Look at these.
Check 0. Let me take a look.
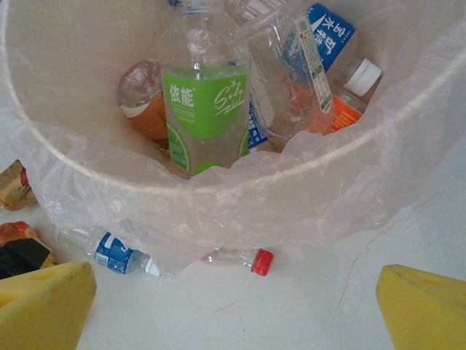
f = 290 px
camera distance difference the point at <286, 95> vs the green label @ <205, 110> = 55mm
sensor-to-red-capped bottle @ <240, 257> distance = 392mm
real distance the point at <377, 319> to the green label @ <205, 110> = 318mm
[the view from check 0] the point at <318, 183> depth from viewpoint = 97mm
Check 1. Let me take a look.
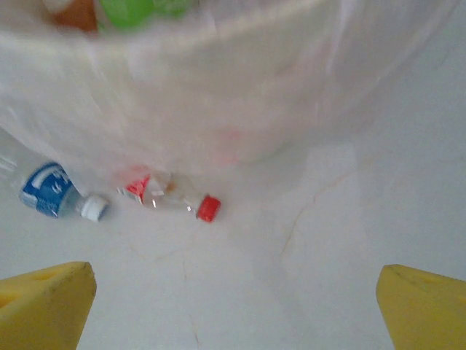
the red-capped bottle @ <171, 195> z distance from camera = 377mm
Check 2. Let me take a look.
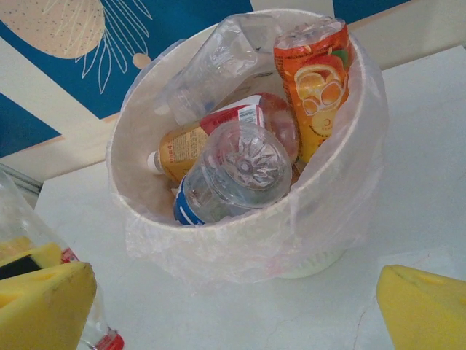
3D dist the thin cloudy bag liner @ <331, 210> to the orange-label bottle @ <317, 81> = 109mm
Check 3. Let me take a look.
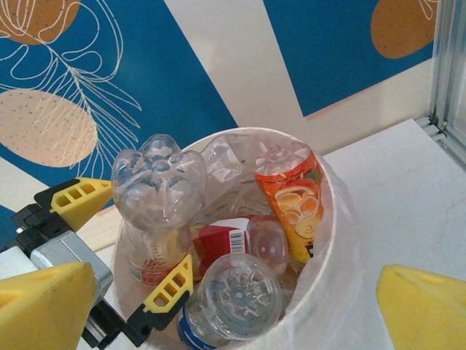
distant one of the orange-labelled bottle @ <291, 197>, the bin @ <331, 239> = the orange-labelled bottle
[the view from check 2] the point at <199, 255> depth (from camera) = 222mm
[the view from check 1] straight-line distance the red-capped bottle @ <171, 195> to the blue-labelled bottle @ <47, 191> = 145mm
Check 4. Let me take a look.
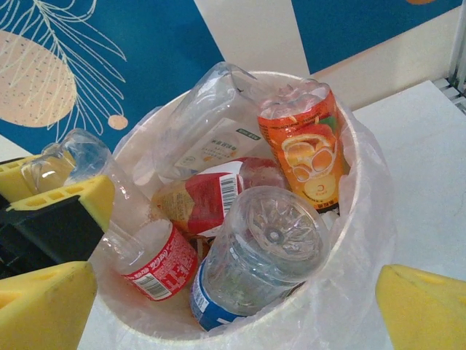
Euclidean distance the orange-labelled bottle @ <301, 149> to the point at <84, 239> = 168mm
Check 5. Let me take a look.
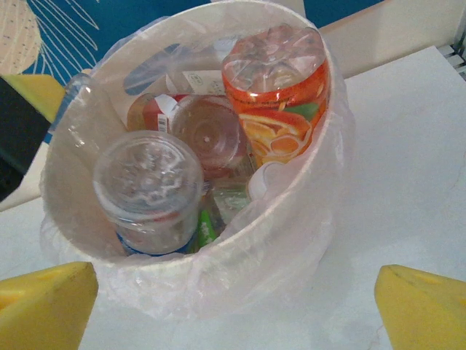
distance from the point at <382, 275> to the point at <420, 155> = 426mm
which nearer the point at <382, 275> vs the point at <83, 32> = the point at <382, 275>
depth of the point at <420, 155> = 435mm
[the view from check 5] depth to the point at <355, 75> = 545mm
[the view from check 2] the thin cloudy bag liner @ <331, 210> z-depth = 213mm
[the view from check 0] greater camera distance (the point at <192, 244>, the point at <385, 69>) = the point at <385, 69>
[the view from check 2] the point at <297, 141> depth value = 288mm
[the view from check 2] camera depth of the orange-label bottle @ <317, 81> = 239mm
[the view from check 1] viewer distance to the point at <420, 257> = 336mm
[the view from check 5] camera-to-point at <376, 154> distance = 460mm
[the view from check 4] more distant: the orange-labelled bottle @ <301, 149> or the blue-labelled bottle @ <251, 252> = the orange-labelled bottle
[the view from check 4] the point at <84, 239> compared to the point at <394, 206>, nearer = the point at <84, 239>
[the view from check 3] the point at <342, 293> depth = 241mm
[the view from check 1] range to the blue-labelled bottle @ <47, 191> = 337mm
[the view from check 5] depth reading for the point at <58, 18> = 385mm
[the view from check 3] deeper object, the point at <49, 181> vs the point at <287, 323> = the point at <49, 181>
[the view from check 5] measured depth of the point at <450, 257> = 365mm
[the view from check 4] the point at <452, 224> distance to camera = 412mm
